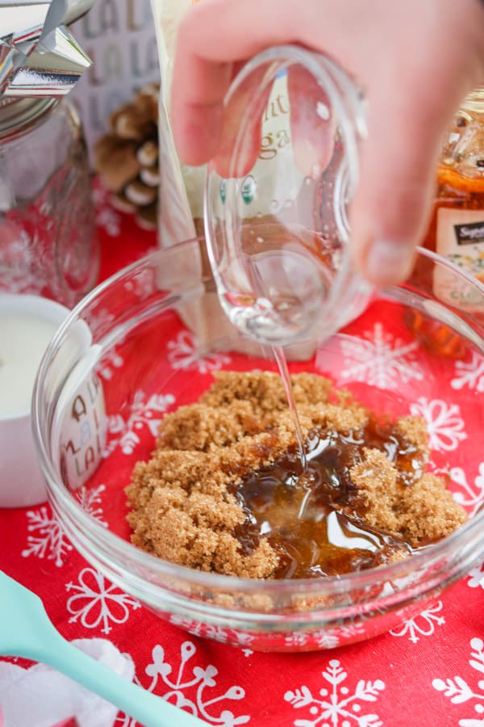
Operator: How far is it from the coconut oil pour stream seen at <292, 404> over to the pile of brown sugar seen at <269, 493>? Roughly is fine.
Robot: 32mm
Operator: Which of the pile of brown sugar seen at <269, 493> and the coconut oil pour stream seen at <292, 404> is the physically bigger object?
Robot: Looks like the pile of brown sugar.
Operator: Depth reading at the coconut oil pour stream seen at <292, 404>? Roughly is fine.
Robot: About 433mm from the camera.
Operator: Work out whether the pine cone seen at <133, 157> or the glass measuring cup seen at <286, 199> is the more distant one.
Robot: The pine cone is deeper.
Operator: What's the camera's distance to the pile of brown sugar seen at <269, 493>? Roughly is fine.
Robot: About 434mm from the camera.
